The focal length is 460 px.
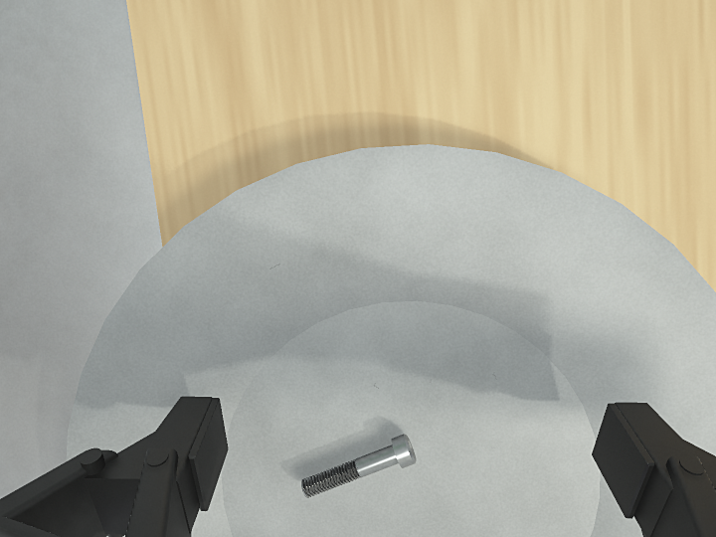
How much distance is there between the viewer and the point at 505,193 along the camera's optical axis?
0.428 ft

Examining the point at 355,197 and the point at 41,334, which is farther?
the point at 41,334

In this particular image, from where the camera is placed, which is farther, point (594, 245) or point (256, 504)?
point (256, 504)

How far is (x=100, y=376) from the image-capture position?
141mm

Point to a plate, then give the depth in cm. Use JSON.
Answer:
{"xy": [411, 341], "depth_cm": 14.6}

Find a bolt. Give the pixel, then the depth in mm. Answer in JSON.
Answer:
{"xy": [361, 466], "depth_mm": 144}

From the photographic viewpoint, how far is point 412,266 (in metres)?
0.139

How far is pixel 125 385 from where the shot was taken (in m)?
0.142

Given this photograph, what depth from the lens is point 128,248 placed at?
151 millimetres

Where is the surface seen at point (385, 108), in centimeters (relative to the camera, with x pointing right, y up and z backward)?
(0.8, 4.9, -14.2)

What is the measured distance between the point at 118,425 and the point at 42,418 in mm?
37

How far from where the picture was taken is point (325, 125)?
0.470 ft

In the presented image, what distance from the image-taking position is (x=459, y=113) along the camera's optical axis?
14.1 cm

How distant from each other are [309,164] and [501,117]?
0.060 m

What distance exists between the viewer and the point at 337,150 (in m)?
0.144

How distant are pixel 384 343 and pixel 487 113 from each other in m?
0.077

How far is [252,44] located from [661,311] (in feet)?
0.474

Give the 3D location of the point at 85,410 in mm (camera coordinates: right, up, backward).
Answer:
(-84, -43, -142)
